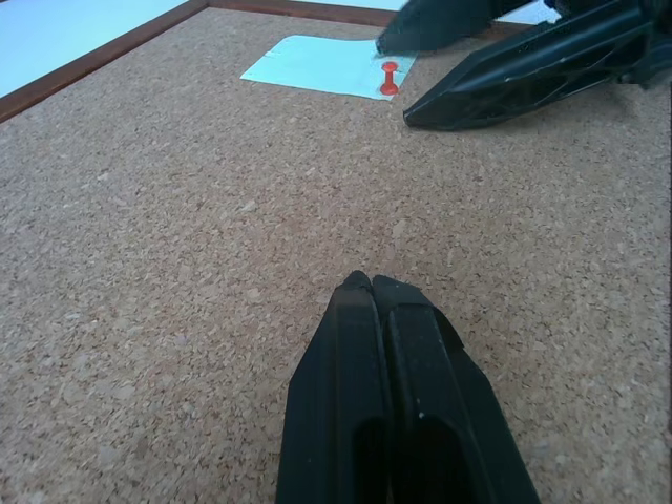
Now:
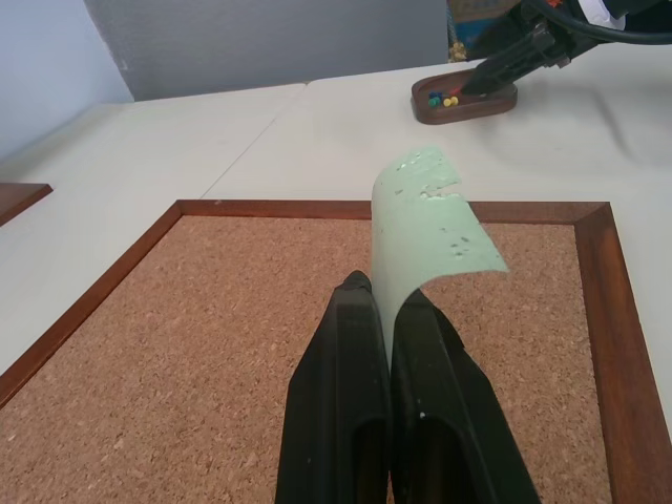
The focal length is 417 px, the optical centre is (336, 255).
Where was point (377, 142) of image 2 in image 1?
out of view
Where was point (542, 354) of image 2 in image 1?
[608, 163]
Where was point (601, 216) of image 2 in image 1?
out of view
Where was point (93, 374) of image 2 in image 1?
[86, 120]
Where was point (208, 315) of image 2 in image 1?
[223, 87]
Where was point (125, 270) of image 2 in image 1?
[136, 41]
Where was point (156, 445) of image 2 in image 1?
[145, 182]
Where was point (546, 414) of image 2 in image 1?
[603, 212]
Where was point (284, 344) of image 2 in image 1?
[305, 119]
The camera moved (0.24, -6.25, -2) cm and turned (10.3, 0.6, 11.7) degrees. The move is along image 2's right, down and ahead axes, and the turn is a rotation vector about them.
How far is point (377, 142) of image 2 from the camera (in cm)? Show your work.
Match in image 1: out of view, so can't triangulate
Depth ≈ 36.3 cm
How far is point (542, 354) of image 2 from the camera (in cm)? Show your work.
Match in image 1: (608, 163)
Lens distortion: small
With the camera's turn undone = (608, 163) rotated by (-10.3, -0.6, -11.7) degrees = (577, 189)
Parallax in y = 189 - 354 = -165 px
Pixels from centre = 189 - 255 = -66 px
Depth = (focal length × move down - pixels from centre × move ahead) / parallax = (417 × (-6.25) - (-66) × (-2)) / (-165) = (-2606.25 - 132) / (-165) = -2738.25 / (-165) = 16.6 cm
